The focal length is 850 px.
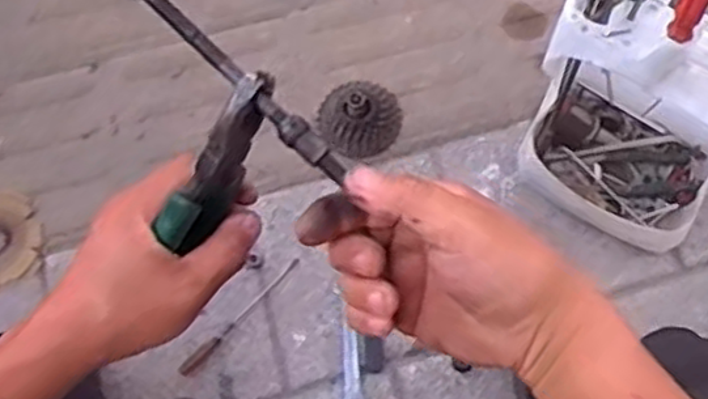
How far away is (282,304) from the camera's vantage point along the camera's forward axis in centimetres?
104.1

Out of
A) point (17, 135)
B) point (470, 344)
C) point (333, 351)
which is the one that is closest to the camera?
point (470, 344)

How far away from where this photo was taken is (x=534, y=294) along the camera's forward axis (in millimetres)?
425

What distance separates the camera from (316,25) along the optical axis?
1.156m

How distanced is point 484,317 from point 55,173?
80.9 centimetres

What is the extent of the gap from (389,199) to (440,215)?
0.027 metres

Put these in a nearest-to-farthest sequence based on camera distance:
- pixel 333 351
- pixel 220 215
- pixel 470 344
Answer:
pixel 470 344 < pixel 220 215 < pixel 333 351

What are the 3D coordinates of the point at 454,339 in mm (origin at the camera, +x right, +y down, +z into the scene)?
(56, 76, 464)

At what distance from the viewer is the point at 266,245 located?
105.5 centimetres

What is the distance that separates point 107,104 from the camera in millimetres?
1148

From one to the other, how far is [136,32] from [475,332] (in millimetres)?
849

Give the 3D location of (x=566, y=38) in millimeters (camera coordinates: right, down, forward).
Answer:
(206, -157, 801)

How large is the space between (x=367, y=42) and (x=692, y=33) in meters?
0.511

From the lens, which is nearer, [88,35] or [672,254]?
[672,254]

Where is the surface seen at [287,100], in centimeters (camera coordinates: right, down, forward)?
(-8.7, -13.2, 112.3)

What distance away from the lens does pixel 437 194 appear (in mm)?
423

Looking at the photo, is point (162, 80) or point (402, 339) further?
point (162, 80)

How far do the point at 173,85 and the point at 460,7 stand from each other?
0.405 m

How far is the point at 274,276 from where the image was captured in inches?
41.26

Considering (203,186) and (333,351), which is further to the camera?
(333,351)

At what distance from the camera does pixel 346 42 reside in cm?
114.7

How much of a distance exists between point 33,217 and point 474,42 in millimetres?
607

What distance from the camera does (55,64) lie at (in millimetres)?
1163
